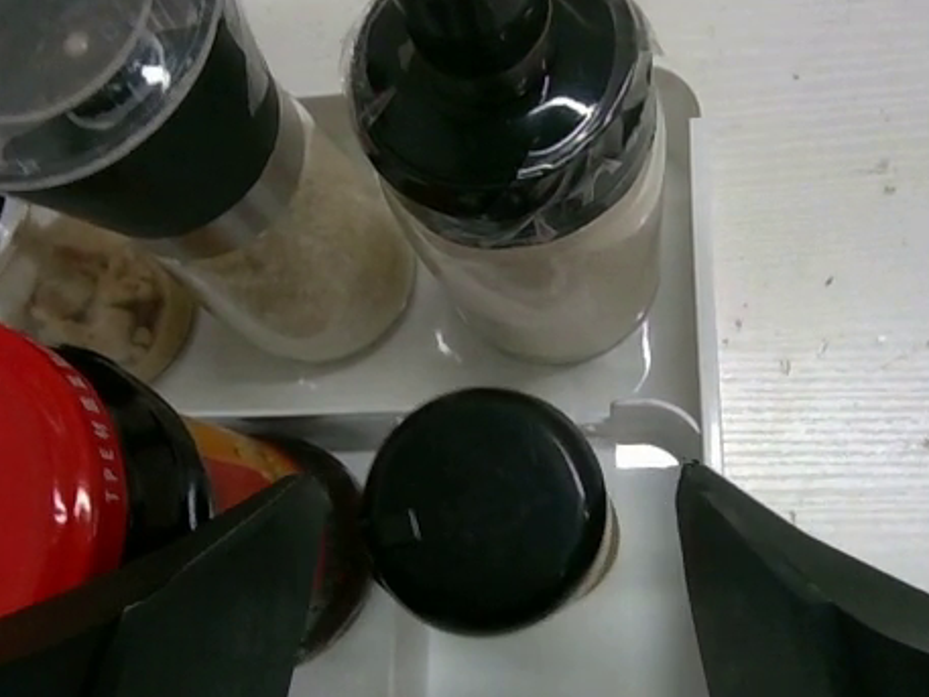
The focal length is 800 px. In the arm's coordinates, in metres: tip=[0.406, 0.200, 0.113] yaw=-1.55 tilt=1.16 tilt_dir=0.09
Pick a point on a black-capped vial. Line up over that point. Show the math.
Black-capped vial: at (480, 521)
Going straight down, the gripper lands at: (497, 488)
Offset right in the picture: about 0.002 m
Offset up in the picture: about -0.009 m
Picture right, in the arm's axes = (cos(yaw), sin(yaw)) = (cos(-1.55), sin(-1.55)) = (0.021, -1.000)
Picture up, in the arm's axes = (-sin(yaw), cos(yaw)) = (1.000, 0.021)
Move = offset right * picture right + offset up * picture up = 0.002 * (0.021, -1.000) + (-0.009) * (1.000, 0.021) = (-0.009, -0.002) m
Target = tip + move = (0.406, 0.200) + (-0.009, -0.002) = (0.397, 0.198) m
Distance to move = sqrt((-0.009)^2 + (-0.002)^2) = 0.009 m
Lined up already (within 0.02 m)? 0.009 < 0.02, so yes
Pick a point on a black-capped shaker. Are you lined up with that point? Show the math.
Black-capped shaker: at (501, 94)
Going straight down, the gripper lands at: (497, 488)
Offset right in the picture: about 0.007 m
Offset up in the picture: about 0.063 m
Picture right, in the arm's axes = (cos(yaw), sin(yaw)) = (cos(-1.55), sin(-1.55)) = (0.021, -1.000)
Picture up, in the arm's axes = (-sin(yaw), cos(yaw)) = (1.000, 0.021)
Move = offset right * picture right + offset up * picture up = 0.007 * (0.021, -1.000) + 0.063 * (1.000, 0.021) = (0.063, -0.006) m
Target = tip + move = (0.406, 0.200) + (0.063, -0.006) = (0.469, 0.194) m
Distance to move = sqrt(0.063^2 + (-0.006)^2) = 0.063 m
Lined up (within 0.02 m)? 0.063 >= 0.02, so no
